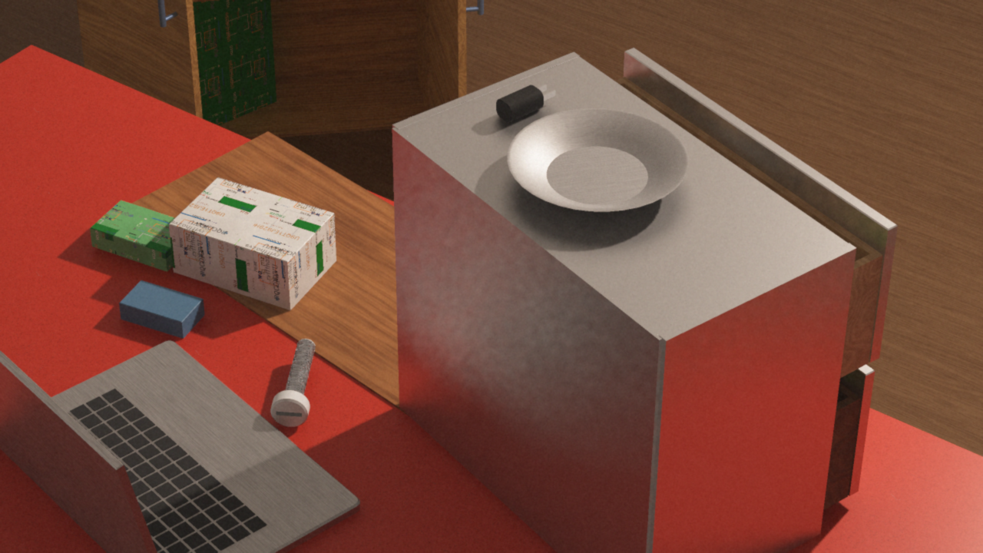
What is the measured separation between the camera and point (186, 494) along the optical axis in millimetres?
2241

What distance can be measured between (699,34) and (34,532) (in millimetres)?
2707

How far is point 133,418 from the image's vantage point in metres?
2.33

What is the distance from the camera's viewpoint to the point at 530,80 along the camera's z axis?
221.8 cm

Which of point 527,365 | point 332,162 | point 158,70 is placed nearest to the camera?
point 527,365

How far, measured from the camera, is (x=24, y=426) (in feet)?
7.11

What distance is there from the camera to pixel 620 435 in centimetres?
201.6

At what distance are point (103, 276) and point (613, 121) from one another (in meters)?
0.69

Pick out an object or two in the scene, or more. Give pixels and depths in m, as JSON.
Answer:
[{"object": "laptop", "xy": [170, 458], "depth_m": 2.282}, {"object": "plug", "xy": [522, 102], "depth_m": 2.155}]

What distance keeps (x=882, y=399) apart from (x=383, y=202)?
1397 mm

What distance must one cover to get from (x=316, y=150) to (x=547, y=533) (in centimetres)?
223.0

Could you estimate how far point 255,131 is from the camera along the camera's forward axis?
4377 mm

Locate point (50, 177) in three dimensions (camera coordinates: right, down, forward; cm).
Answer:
(-51.3, -11.6, 268.5)

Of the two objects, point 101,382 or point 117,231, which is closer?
point 101,382

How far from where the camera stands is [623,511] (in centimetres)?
206.1

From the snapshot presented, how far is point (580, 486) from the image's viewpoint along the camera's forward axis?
6.915ft

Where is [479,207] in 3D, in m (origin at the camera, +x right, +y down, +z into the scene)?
(-0.011, -0.062, 2.071)
